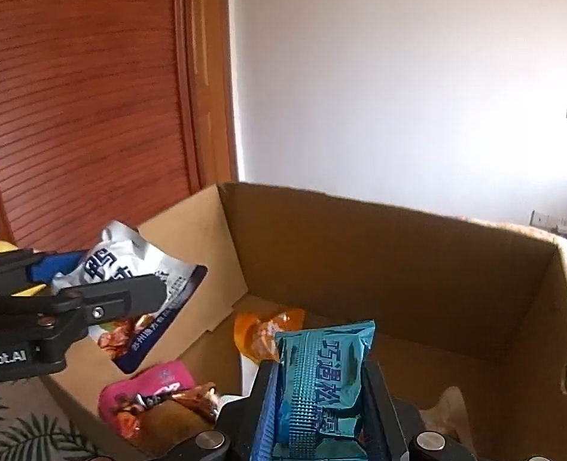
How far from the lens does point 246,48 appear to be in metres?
1.998

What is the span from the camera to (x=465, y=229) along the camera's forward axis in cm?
24.1

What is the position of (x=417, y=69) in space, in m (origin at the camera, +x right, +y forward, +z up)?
(0.630, 1.607, 0.808)

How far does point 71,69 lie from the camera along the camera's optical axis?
0.756 m

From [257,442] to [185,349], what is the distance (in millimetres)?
261

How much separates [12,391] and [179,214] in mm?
249

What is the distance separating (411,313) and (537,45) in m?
1.703

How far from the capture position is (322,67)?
72.60 inches

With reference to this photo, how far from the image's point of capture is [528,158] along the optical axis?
58.78 inches

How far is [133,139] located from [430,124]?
137.8 cm

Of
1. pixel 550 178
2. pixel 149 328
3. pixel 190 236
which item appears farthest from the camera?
pixel 550 178

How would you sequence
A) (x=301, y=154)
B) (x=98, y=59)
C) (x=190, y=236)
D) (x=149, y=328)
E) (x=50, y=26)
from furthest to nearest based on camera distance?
(x=301, y=154)
(x=98, y=59)
(x=50, y=26)
(x=190, y=236)
(x=149, y=328)

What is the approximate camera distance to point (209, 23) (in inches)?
70.78

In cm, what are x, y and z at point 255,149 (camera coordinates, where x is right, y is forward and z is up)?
(-17.8, 226.9, 50.8)

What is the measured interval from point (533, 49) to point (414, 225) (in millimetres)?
1676

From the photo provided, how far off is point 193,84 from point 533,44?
1478mm

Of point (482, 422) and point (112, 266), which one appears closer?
point (112, 266)

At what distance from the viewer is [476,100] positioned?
4.988 ft

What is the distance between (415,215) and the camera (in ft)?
0.851

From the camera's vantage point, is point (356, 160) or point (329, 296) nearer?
point (329, 296)

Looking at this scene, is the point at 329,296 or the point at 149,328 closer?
the point at 149,328

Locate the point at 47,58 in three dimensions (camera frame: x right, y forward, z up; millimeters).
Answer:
(-573, 686, 428)

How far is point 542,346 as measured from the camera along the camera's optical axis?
0.176m
